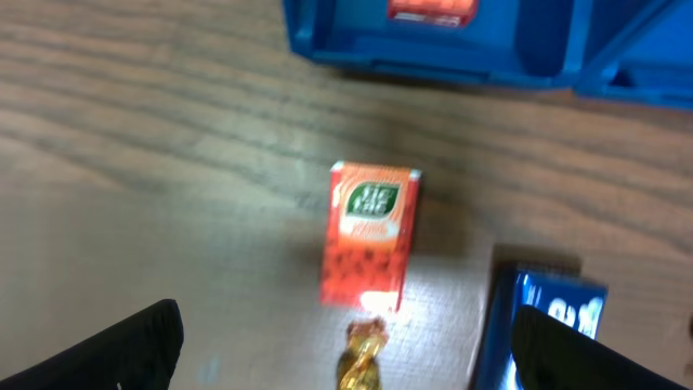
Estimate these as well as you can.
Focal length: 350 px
Input: Left or right of the gripper: the orange mint box @ (374,190)?
Output: right
Input: Based on this wrist cam shot, is the blue three-part tray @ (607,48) left of where the TCP is now?
Output: No.
Input: Vertically, in the gripper's view, how far is the blue three-part tray from the jaws' center line? Report lengths in centimeters.
Output: 6.8 up
Input: How far ahead of the fingertips, along the gripper's axis, is the orange mint box @ (374,190)? Report lengths in centimeters. Number only.
Output: 6.6
